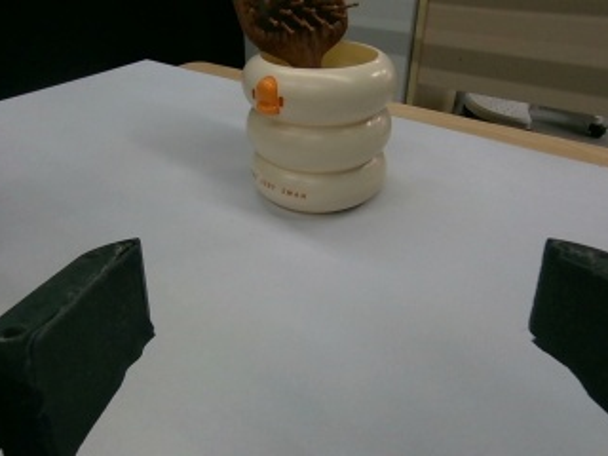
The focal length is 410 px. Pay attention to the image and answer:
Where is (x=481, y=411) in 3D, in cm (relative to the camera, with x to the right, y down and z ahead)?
(7.6, 7.9, 17.7)

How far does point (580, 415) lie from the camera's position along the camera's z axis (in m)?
0.174

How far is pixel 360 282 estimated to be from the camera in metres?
0.242

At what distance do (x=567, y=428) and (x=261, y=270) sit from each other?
16.7 centimetres

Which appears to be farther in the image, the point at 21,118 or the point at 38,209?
the point at 21,118

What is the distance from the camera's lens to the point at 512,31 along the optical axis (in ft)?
4.039

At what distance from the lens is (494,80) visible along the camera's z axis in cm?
133.7

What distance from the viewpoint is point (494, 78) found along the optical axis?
1335 millimetres

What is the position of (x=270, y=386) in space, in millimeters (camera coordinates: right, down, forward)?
(-15, 72, 187)

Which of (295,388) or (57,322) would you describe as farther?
(295,388)

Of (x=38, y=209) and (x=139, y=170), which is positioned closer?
(x=38, y=209)

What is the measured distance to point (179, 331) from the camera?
0.697 ft

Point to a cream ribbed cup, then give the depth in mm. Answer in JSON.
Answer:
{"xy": [320, 130], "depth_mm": 259}

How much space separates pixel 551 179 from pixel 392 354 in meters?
0.230

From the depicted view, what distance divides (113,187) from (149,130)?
11.4 centimetres

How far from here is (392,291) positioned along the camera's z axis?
235 mm

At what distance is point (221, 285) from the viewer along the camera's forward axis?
23.9cm

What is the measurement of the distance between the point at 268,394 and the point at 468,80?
4.748ft
